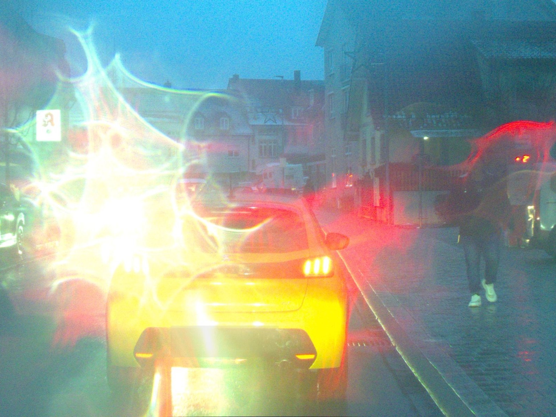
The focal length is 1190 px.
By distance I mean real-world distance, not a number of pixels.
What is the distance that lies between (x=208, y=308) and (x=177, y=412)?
0.69m

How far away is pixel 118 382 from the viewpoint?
25.1ft

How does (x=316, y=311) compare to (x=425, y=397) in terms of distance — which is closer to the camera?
(x=316, y=311)

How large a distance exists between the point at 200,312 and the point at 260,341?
0.43 meters

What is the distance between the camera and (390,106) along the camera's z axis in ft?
176

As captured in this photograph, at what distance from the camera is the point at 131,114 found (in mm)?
48818

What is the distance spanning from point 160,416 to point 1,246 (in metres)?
16.2

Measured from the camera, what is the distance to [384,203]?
1662 inches

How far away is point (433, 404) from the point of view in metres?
8.29

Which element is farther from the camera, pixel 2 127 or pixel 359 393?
pixel 2 127

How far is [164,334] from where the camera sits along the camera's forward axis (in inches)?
303

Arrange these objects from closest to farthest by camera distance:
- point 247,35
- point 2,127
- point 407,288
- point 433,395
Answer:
point 247,35 < point 433,395 < point 407,288 < point 2,127

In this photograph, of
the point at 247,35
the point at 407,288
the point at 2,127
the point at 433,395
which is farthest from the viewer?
the point at 2,127

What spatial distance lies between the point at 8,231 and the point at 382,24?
36.3 m

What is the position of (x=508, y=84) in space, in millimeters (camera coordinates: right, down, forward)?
(8428, -4490, 43688)

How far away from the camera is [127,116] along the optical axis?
48230 mm

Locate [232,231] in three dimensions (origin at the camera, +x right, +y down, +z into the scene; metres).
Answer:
(-0.30, 0.15, 7.90)

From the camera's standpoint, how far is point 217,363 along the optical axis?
24.9 ft

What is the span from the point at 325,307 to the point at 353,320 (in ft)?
0.68

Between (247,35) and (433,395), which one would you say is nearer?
(247,35)

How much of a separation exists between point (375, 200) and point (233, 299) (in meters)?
42.3

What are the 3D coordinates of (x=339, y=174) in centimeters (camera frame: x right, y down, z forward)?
(381, -208, 7384)

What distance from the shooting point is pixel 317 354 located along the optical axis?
25.2ft
